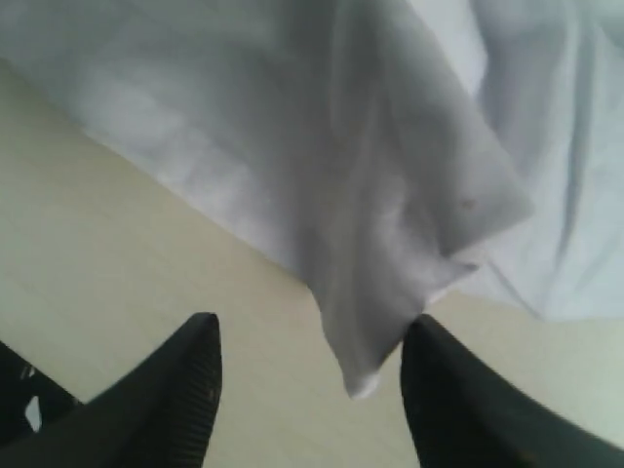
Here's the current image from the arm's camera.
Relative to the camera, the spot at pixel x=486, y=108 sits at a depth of 5 inches.
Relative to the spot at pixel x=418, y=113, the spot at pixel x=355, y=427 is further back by 2 inches.
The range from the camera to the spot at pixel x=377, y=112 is 5 inches.
